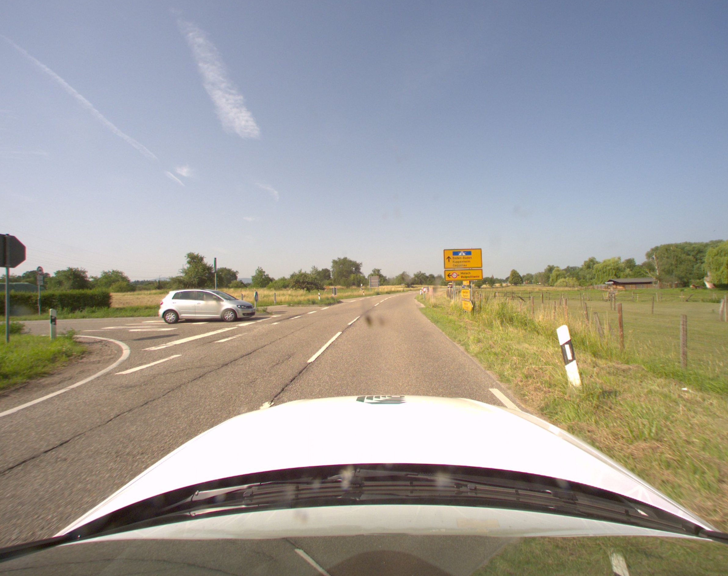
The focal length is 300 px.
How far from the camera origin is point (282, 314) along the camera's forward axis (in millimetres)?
18592

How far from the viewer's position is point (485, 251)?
17.7 metres

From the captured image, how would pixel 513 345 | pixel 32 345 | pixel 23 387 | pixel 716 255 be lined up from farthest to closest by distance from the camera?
pixel 716 255 > pixel 32 345 > pixel 513 345 > pixel 23 387

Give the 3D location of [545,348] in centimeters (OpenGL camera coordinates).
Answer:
(516, -169, -817)

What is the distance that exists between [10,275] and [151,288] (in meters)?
72.7

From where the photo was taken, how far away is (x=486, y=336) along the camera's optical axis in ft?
28.3

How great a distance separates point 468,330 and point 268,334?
6.85 meters

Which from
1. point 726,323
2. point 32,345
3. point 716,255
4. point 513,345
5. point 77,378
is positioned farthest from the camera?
point 716,255

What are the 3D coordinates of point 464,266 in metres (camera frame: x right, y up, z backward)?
(6.22, 1.31, -17.94)

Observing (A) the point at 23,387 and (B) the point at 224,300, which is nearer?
(A) the point at 23,387

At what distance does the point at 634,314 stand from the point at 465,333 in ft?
78.9

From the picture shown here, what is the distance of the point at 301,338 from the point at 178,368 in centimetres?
370

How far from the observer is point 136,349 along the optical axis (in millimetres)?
8343

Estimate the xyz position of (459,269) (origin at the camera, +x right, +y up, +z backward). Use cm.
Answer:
(595, 111, -1795)

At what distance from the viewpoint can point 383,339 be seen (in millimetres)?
8641

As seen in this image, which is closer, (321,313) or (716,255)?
(321,313)

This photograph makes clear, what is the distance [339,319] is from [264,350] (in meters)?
7.18

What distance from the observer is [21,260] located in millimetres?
8987

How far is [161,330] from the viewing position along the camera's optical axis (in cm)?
1198

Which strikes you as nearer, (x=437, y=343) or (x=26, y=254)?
(x=437, y=343)

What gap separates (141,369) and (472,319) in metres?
11.1

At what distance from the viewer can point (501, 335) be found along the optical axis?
353 inches

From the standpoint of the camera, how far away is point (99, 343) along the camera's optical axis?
9793 mm
